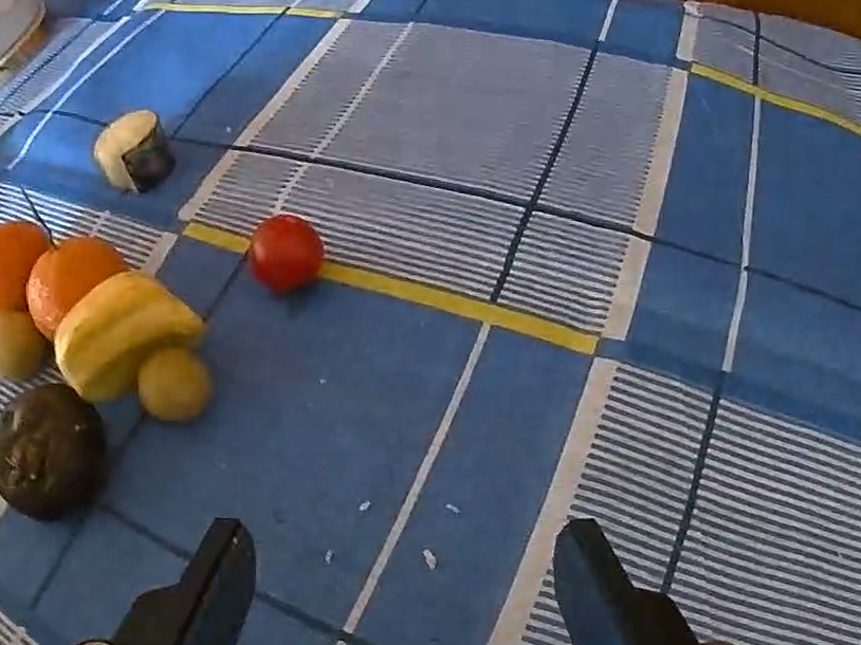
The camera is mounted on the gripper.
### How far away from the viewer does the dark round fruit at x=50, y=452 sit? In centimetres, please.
Approx. 18.0 cm.

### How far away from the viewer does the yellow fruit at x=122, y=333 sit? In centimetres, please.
Approx. 18.7 cm.

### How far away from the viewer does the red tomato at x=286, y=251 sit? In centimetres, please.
Approx. 21.2 cm.

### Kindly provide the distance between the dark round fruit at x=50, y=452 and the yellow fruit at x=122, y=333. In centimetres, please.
Approx. 4.4 cm.

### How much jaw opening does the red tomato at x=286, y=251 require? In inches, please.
Approx. 1.0 in.

